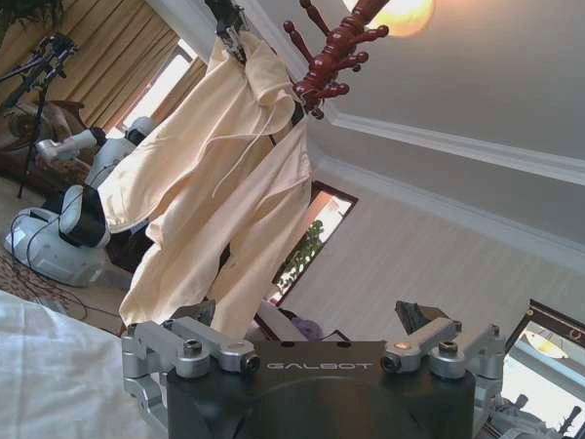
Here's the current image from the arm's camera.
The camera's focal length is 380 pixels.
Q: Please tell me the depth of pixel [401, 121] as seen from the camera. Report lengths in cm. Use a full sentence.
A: The camera is separated from pixel [401, 121] by 364.8cm.
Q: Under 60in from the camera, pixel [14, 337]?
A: yes
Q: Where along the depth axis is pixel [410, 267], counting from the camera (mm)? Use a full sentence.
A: The distance from the camera to pixel [410, 267] is 4069mm.
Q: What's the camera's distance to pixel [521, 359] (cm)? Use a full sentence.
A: The z-distance from the camera to pixel [521, 359] is 302.2cm.
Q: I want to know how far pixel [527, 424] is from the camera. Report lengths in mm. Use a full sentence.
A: The distance from the camera to pixel [527, 424] is 2489mm.
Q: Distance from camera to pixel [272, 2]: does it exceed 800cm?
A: no
